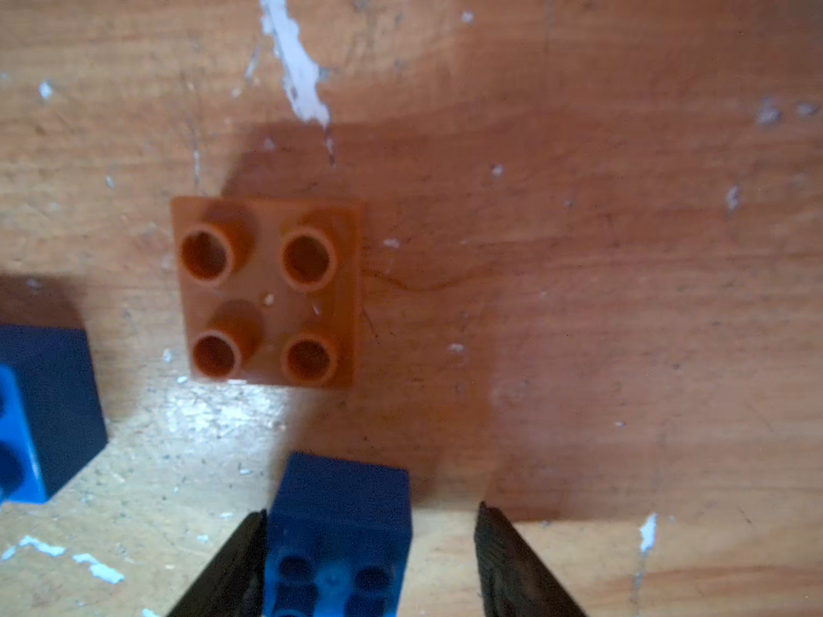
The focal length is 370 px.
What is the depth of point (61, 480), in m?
0.085
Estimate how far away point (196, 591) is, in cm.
6.8
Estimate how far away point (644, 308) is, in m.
0.082
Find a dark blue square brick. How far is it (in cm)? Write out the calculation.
Pixel: (338, 519)
Edges: (267, 542), (406, 563)
Apparent size = √((406 − 267)² + (563 − 542)²) = 141 px
Physical size ≈ 3.0 cm
Distance from the camera = focal length × physical size / apparent size = 370 × 3.0 / 141 = 7.9 cm
